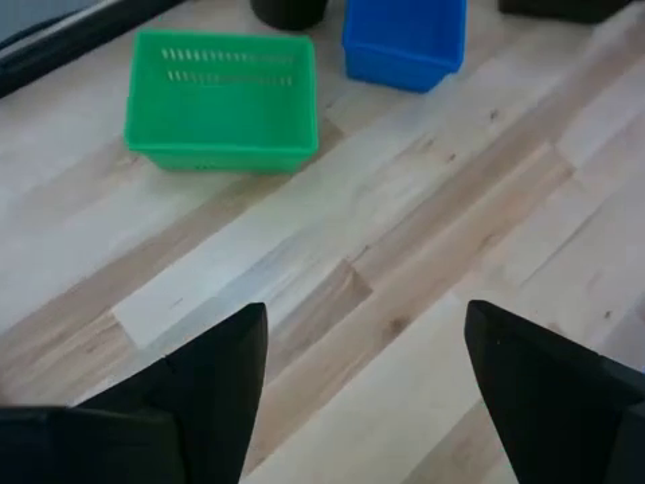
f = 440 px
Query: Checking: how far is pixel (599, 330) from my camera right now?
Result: ~16.4 inches
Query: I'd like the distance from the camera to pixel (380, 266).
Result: ~16.1 inches
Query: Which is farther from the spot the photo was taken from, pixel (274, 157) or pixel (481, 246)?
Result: pixel (481, 246)
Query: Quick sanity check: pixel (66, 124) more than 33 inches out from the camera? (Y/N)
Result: N
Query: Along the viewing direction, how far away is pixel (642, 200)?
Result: ~18.3 inches
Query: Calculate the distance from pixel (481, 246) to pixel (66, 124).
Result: ~16.3 inches
